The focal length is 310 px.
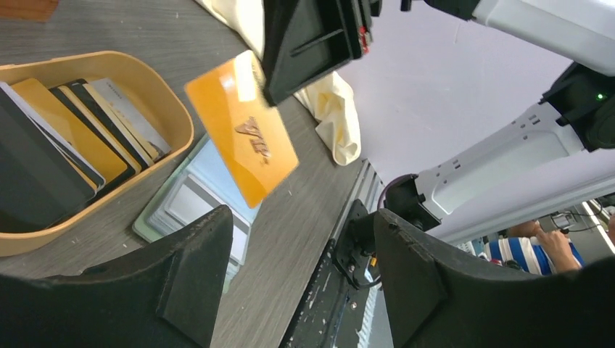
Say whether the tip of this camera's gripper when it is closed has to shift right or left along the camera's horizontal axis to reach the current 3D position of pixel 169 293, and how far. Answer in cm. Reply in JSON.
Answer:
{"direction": "left", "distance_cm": 3.3}

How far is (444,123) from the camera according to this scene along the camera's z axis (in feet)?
2.391

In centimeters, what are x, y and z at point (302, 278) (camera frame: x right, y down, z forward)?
(-0.7, 13.0, 39.5)

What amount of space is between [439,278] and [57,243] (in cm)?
24.2

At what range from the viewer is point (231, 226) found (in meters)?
0.148

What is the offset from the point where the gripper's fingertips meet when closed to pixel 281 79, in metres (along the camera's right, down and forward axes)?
(-0.014, -0.079, 0.048)

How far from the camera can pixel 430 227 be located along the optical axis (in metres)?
0.468

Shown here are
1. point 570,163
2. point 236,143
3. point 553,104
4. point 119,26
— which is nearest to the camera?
point 236,143

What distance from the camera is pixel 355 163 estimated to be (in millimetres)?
741

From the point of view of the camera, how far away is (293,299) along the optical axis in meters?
0.365

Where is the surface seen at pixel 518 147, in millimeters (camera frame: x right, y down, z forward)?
(257, -35, 379)

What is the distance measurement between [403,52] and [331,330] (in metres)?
0.585

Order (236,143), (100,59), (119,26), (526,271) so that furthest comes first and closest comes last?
(526,271), (119,26), (100,59), (236,143)

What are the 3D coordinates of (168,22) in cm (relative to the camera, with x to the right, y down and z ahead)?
(-18.4, -20.4, 41.3)

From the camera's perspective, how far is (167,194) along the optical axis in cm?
29.0

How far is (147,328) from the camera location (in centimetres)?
7.0

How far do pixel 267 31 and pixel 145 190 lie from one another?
0.577 feet

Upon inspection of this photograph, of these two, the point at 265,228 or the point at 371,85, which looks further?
the point at 371,85

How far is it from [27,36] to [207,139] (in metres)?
0.168

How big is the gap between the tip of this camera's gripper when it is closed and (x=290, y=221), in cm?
28.5

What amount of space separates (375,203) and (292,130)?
27.6cm

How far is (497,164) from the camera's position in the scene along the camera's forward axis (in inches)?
15.61

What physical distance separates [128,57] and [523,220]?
833mm

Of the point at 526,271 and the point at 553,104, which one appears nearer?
the point at 553,104

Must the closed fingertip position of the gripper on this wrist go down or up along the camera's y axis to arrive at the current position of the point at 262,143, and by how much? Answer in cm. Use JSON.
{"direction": "up", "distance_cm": 3.9}

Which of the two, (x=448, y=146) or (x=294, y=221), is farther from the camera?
(x=448, y=146)

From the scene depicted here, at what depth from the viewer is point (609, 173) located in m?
0.643
